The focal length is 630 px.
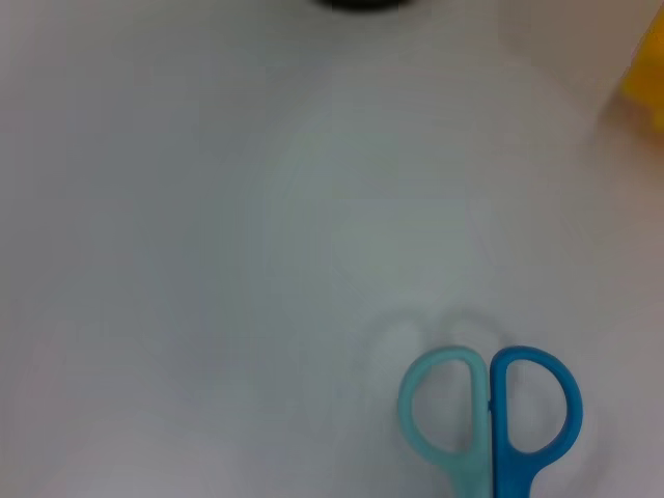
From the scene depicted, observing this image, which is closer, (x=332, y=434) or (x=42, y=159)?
(x=332, y=434)

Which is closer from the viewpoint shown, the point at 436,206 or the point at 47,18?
the point at 436,206

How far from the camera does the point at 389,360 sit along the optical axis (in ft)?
0.714

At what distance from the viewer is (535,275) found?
0.221m

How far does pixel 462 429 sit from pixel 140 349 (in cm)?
11.6

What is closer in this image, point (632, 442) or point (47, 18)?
point (632, 442)

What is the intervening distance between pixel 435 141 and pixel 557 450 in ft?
0.376

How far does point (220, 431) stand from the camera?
217 millimetres

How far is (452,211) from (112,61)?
0.490 feet

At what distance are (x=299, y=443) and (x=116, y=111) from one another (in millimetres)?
147

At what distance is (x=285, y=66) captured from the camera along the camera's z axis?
0.816ft

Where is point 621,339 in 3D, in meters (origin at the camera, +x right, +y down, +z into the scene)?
(0.095, 0.030, 0.213)

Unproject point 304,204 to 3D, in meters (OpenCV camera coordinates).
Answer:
(-0.013, -0.017, 0.235)

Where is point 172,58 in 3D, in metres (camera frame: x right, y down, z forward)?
(-0.067, -0.077, 0.254)

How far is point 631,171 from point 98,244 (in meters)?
0.197

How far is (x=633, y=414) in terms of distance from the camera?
0.680ft

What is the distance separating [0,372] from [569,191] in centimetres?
21.5

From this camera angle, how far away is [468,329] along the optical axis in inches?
8.59

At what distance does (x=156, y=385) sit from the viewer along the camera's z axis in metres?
0.223

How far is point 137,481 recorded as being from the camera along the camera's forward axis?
216mm

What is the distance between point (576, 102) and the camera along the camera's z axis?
235mm
